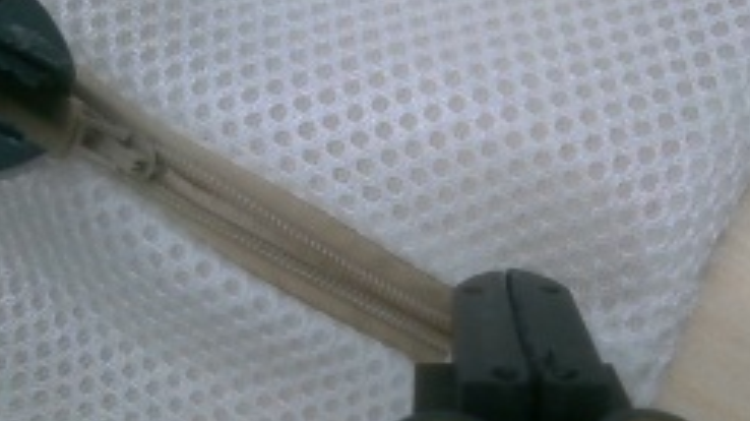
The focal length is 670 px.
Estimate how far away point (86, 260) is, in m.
0.127
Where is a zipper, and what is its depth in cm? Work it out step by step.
Position in the image: (294, 245)
Edge pixels: (195, 230), (233, 164)
Apparent span = sqrt((233 - 195)^2 + (230 - 164)^2) = 76 px
Physical span: about 1.4 cm
Distance = focal length * physical span / apparent span = 670 * 1.4 / 76 = 12.3 cm
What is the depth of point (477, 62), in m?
0.120
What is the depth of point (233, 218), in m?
0.122
